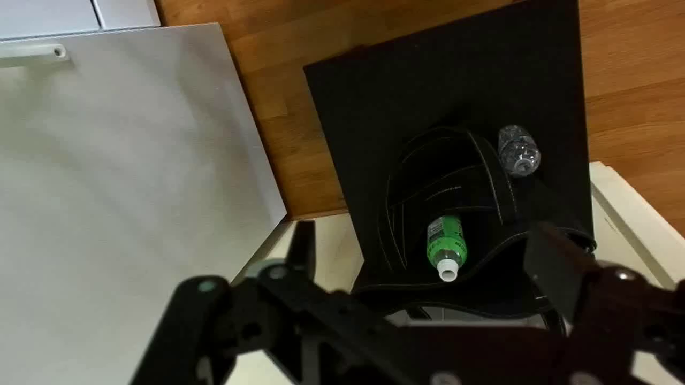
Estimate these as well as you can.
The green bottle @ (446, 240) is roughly 6.6 centimeters across.
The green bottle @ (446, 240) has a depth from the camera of 64.7 centimeters.
